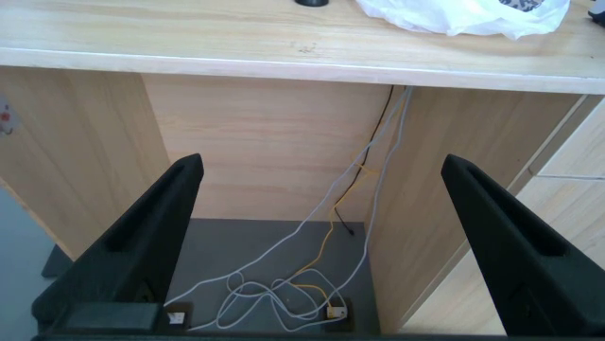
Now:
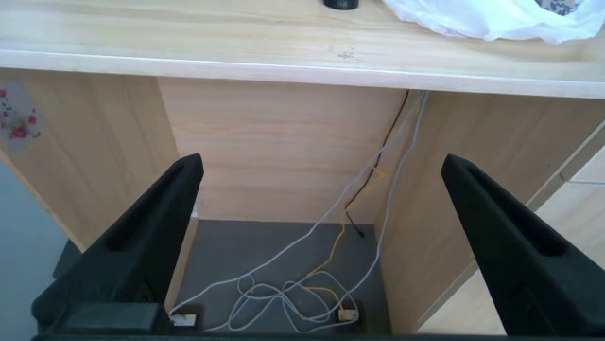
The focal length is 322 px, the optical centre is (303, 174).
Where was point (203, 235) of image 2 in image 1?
[192, 234]
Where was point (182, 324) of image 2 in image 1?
[172, 322]
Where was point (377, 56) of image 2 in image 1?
[339, 51]
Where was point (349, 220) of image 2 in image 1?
[338, 218]
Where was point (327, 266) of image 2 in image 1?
[316, 264]
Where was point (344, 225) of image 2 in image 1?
[333, 223]
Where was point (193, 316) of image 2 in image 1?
[182, 314]
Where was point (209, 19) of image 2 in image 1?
[177, 15]
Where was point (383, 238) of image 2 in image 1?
[371, 235]
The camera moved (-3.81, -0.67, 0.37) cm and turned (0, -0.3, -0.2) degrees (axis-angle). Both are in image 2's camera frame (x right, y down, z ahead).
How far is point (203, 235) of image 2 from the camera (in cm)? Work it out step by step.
Match in image 1: (192, 234)
Lens distortion: small
With the camera's turn undone = (192, 234) rotated by (0, 0.3, 0.2) degrees = (194, 234)
Disparity in x = 194 - 203 = -9 px, too small to triangulate
Estimated depth ≈ 130.4 cm
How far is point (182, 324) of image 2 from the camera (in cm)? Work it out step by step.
Match in image 1: (172, 322)
Lens distortion: small
With the camera's turn undone = (172, 322) rotated by (0, 0.3, 0.2) degrees = (173, 321)
Disparity in x = 173 - 182 = -9 px, too small to triangulate
Estimated depth ≈ 108.1 cm
